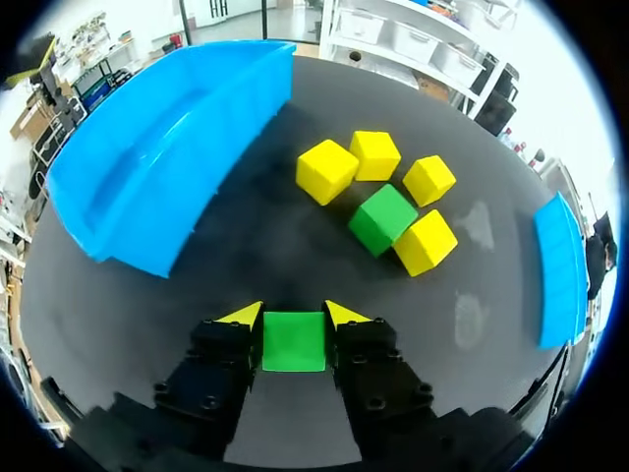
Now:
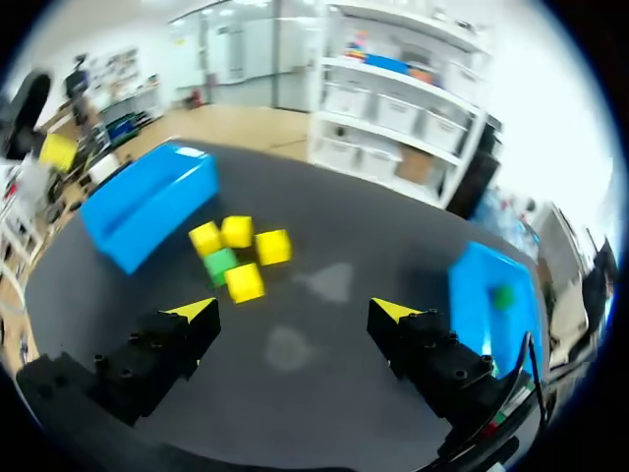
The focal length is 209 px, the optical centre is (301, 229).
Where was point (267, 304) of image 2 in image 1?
[442, 266]
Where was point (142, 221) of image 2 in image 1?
[183, 148]
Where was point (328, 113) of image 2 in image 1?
[341, 38]
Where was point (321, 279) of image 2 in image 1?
[474, 222]
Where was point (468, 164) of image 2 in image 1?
[484, 102]
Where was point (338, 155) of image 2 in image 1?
hidden
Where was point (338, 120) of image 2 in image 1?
[352, 45]
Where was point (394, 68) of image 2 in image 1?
[414, 1]
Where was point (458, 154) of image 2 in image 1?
[477, 92]
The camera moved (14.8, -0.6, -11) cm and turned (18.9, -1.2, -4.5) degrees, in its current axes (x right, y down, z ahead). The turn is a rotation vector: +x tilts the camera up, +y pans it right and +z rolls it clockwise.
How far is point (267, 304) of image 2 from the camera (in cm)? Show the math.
Same point in image 1: (442, 266)
Lens distortion: too large to triangulate
Estimated depth ≈ 22.4 cm
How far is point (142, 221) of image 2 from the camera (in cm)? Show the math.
Same point in image 1: (183, 148)
Lens distortion: too large to triangulate
Estimated depth ≈ 21.4 cm
